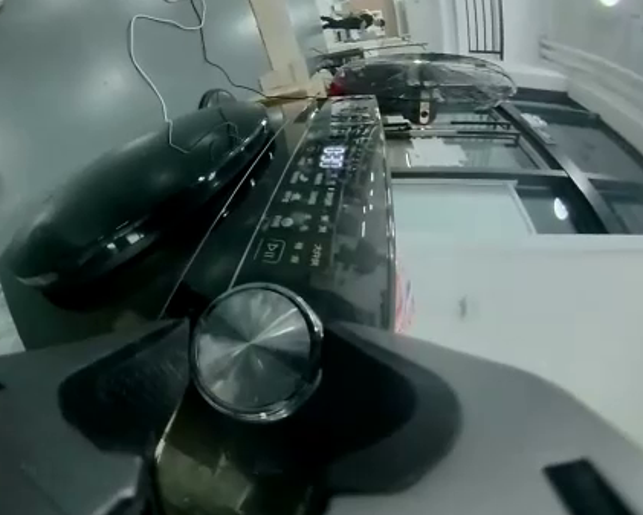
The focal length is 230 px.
* **depth at point (426,297):** 932 millimeters
* **distance point (90,49) to point (460,262):** 1628 millimeters
* **point (446,283) depth from viewpoint:** 949 millimeters
* **point (165,26) distance from point (429,200):** 1960 millimeters
* **deeper of point (460,262) and point (90,49):** Point (460,262)
* **d(point (77,84), point (426,297)):** 1454 millimeters
* **sensor-to-point (165,26) distance:** 519 millimeters
* **distance camera to point (77,84):** 314 millimeters
